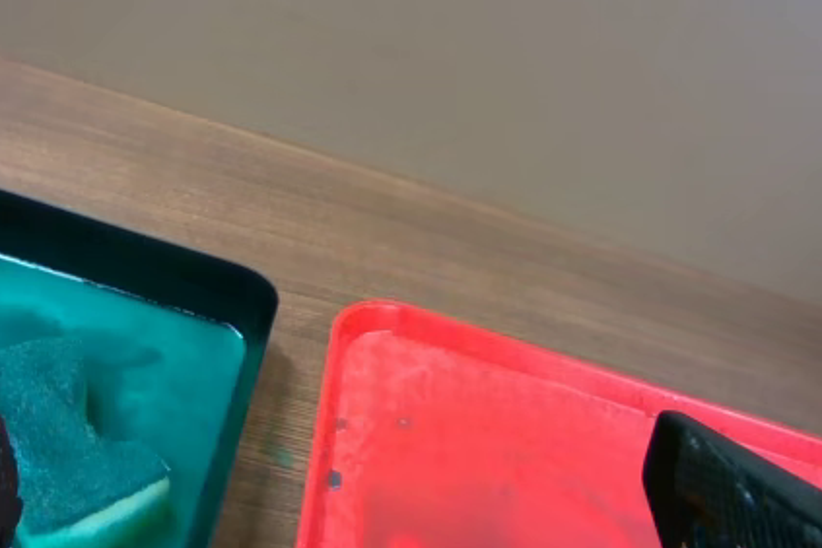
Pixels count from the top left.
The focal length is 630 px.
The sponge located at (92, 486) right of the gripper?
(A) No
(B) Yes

A

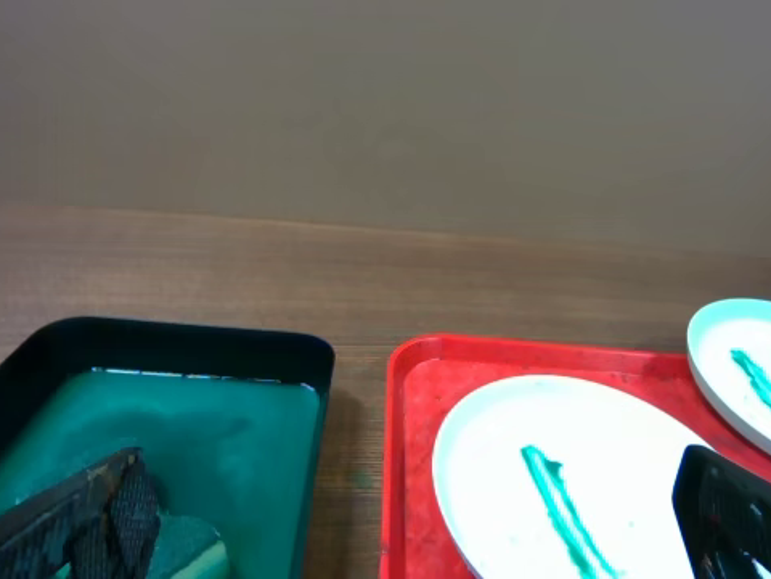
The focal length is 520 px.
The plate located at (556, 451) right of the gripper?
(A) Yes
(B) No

A

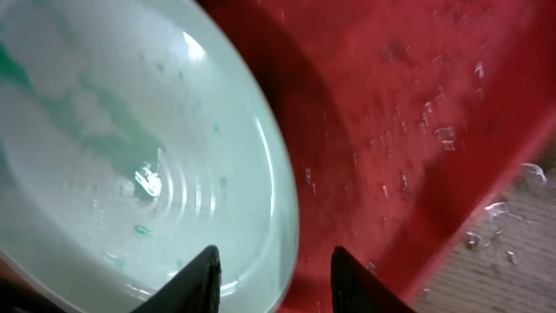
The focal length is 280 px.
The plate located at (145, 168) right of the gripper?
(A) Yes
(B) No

B

